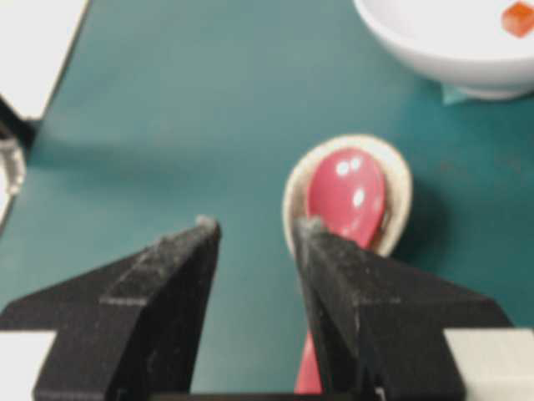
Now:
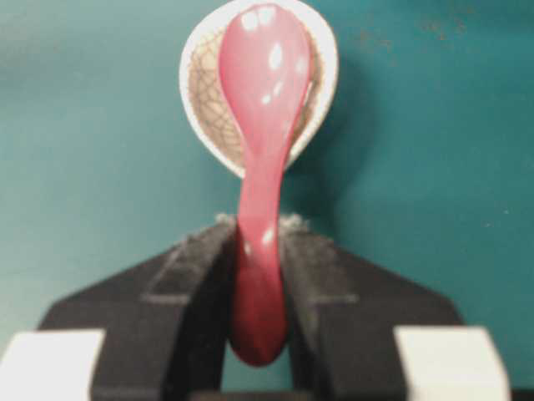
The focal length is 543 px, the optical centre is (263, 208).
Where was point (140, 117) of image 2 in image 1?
[254, 225]
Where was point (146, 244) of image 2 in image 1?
[247, 334]
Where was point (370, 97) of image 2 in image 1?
[444, 224]
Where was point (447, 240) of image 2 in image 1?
hidden
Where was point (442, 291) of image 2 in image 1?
out of view
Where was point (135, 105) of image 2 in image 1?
[252, 215]
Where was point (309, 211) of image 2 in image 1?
hidden
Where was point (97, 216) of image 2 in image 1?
[214, 306]
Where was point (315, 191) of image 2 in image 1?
hidden
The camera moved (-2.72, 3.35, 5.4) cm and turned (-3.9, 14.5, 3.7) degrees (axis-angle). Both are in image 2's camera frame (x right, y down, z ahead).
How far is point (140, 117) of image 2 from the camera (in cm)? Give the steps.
Same point in image 1: (254, 225)
Lens distortion: small
Without the rotation = (254, 225) rotated by (3.9, -14.5, -3.7) degrees = (113, 193)
Parallax in y = 193 - 117 = 76 px
Pixels from centre = 193 - 208 = -15 px
Depth = (focal length × move down - pixels from centre × move ahead) / parallax = (543 × 3.35 - (-15) × 5.4) / 76 = (1819.05 - (-81)) / 76 = 1900.05 / 76 = 25.0 cm
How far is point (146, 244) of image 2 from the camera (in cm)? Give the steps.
Same point in image 1: (247, 334)
Lens distortion: small
Without the rotation = (247, 334) rotated by (3.9, -14.5, -3.7) degrees = (114, 305)
Parallax in y = 305 - 244 = 61 px
Pixels from centre = 305 - 208 = 97 px
Depth = (focal length × move down - pixels from centre × move ahead) / parallax = (543 × 3.35 - 97 × 5.4) / 61 = (1819.05 - 523.8) / 61 = 1295.25 / 61 = 21.2 cm
